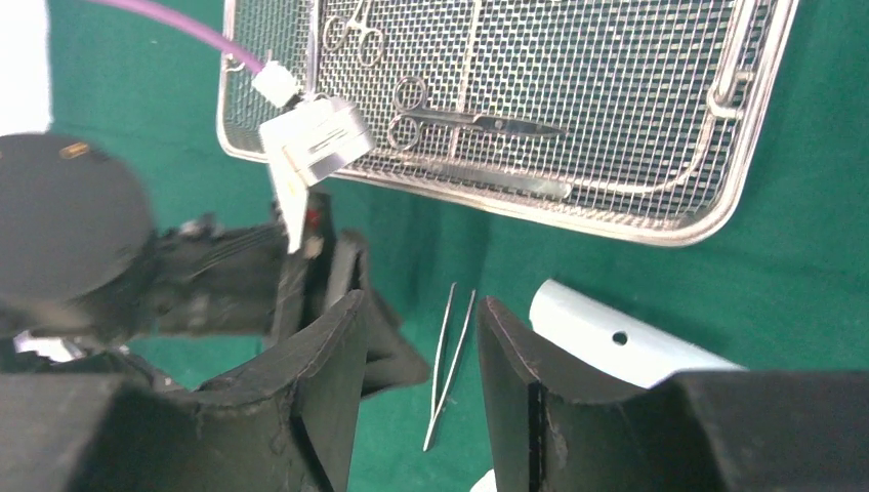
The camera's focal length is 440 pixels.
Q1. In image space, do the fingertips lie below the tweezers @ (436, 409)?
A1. No

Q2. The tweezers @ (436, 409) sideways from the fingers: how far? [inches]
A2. Right 0.3 inches

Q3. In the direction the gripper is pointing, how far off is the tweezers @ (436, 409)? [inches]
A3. 1.7 inches

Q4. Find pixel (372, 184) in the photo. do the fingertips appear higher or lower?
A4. Lower

